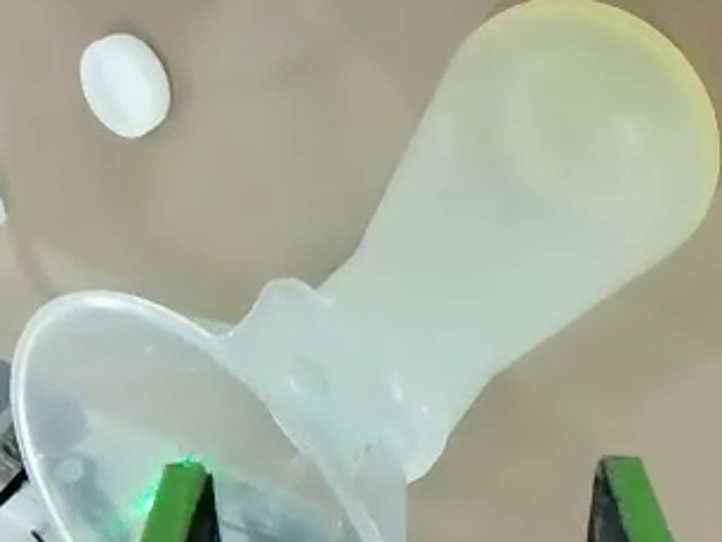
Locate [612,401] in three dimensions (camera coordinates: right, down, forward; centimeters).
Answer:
(11.2, 5.8, 36.6)

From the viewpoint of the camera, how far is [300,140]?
385 mm

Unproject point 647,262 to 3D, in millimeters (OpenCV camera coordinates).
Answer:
(109, -3, 314)

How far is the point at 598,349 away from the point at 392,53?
15.1 centimetres

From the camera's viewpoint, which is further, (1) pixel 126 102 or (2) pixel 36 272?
(2) pixel 36 272

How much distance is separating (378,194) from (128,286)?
22.1 centimetres

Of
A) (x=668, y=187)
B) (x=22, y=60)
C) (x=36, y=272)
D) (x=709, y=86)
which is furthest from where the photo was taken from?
(x=36, y=272)

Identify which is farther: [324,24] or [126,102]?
[126,102]

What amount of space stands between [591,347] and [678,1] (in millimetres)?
155

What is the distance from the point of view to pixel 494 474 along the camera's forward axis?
433mm

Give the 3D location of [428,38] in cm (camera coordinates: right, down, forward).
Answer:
(2.6, -9.0, 32.3)

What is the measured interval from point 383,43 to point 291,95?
0.058 meters

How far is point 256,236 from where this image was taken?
43.6 cm

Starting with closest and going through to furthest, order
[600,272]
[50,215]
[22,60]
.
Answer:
[600,272], [22,60], [50,215]

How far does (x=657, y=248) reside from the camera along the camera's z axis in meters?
0.306

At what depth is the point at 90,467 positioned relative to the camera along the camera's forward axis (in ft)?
0.606

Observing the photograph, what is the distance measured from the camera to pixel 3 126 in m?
0.516

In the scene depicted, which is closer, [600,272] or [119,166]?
[600,272]

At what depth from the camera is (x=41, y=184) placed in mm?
525

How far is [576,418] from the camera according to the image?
1.257 feet

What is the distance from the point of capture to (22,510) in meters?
0.766

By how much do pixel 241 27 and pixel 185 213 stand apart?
5.01 inches

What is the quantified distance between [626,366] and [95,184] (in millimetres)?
318
